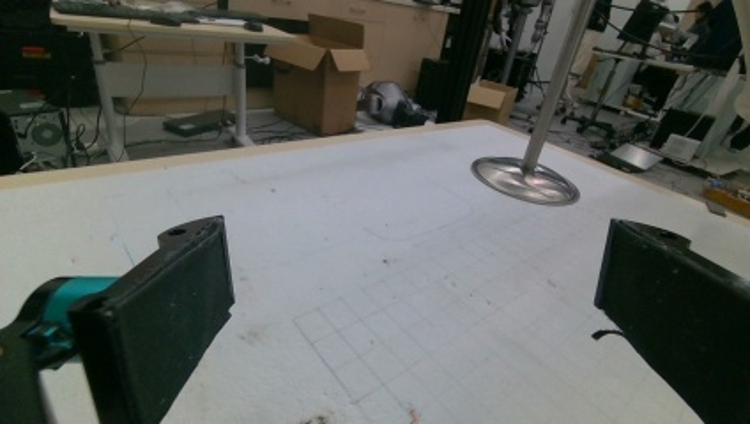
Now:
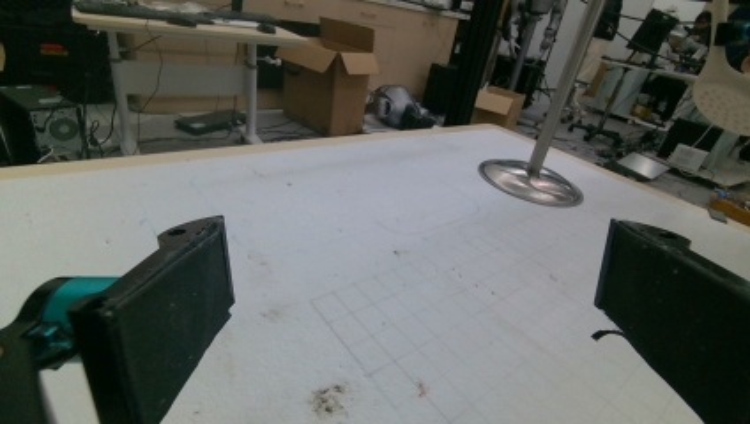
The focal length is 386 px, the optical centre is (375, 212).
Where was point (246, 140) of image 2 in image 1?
[237, 140]
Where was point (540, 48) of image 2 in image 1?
[531, 41]
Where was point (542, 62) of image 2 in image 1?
[533, 55]
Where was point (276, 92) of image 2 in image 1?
[267, 91]
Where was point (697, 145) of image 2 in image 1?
[690, 135]
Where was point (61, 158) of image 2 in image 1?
[44, 164]
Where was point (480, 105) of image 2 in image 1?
[472, 99]
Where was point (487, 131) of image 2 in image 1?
[479, 127]
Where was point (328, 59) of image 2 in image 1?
[317, 56]
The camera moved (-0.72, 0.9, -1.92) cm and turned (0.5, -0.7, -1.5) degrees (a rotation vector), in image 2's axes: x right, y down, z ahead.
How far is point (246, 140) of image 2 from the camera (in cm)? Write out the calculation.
Match in image 1: (237, 140)
Lens distortion: small
Corrected for the turn = (237, 140) rotated by (-0.5, 0.7, 1.5) degrees = (244, 140)
Parallax in x = 244 − 246 = -2 px, too small to triangulate
Depth by eye ≈ 207.7 cm
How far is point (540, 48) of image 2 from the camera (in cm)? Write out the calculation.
Match in image 1: (531, 41)
Lens distortion: small
Corrected for the turn = (531, 41) rotated by (-0.5, 0.7, 1.5) degrees = (540, 48)
Parallax in x = 540 − 540 = 0 px, too small to triangulate
Depth by eye ≈ 368.2 cm
